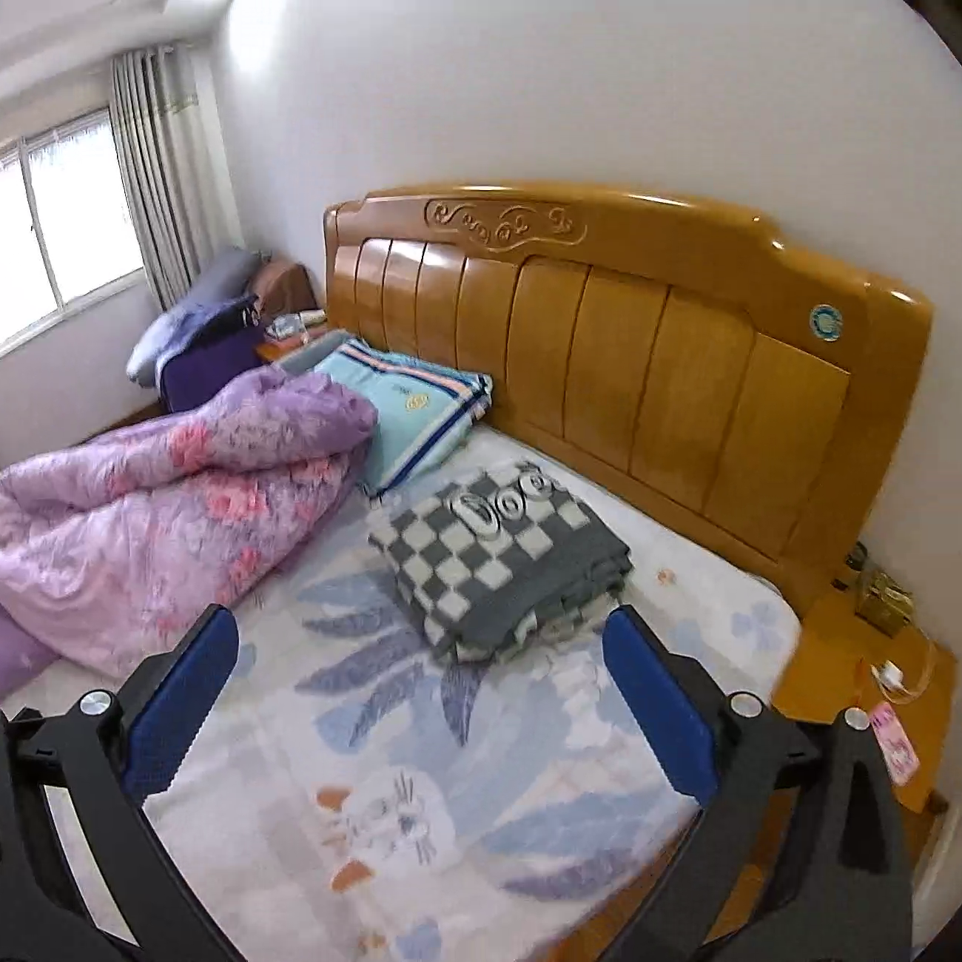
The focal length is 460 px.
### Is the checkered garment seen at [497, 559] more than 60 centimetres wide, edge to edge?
no

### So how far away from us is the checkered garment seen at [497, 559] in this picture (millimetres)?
approximately 710 millimetres

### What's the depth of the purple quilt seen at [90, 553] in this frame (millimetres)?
approximately 774 millimetres

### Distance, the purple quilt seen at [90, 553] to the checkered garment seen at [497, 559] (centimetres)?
approximately 81 centimetres

